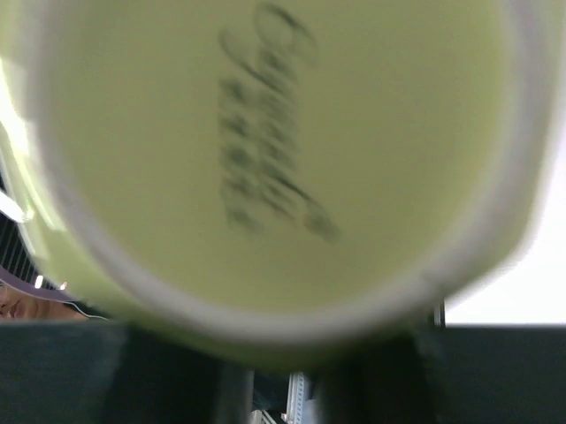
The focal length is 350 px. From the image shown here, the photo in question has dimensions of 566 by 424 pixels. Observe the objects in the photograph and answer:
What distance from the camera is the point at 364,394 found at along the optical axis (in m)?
0.062

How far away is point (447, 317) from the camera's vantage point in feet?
1.372

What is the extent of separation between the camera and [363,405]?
6.7 cm

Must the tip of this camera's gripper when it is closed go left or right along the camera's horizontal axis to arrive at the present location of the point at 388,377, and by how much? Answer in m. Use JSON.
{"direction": "right", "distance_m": 0.017}

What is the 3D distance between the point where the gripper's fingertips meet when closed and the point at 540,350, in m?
0.121

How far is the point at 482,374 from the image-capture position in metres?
0.030

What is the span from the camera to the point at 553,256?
12.09 inches

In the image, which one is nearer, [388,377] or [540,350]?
[540,350]

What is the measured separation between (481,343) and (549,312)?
353 millimetres

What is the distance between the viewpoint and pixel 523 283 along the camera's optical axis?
0.330 m

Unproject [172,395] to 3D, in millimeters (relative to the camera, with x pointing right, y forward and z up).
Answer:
(-19, 58, -30)

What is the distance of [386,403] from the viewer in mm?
55

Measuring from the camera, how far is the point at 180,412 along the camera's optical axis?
0.062 metres

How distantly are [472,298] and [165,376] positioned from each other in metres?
0.410

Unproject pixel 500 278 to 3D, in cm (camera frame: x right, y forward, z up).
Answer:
(22.5, 35.4, -6.4)

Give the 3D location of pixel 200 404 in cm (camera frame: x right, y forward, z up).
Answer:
(-1.7, 6.9, -3.8)

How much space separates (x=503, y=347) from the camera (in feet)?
0.104

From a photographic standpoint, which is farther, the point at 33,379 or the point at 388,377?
the point at 388,377

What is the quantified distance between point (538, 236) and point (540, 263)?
0.026 metres

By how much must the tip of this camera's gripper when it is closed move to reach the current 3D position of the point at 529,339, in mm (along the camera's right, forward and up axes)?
(24, -117, 6)

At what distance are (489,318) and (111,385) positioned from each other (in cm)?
40.8
